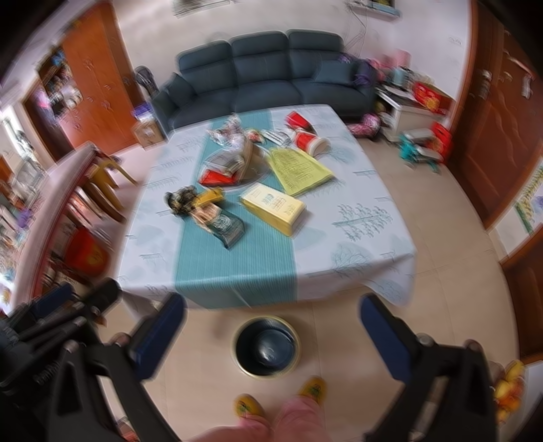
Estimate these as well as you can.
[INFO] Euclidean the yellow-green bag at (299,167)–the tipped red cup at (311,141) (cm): 8.4
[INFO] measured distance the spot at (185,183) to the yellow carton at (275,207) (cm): 28.6
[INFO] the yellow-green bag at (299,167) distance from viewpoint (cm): 45.4
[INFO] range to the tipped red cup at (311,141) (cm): 47.0
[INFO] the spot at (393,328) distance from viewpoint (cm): 7.9
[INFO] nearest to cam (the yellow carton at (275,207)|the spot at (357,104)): yellow carton at (275,207)
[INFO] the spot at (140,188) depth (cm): 158.6
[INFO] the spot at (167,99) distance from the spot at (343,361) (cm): 227.5
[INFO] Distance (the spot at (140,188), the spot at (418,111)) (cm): 254.7
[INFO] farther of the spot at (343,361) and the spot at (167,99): spot at (167,99)
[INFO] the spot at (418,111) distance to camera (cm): 119.8
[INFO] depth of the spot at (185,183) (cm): 50.8
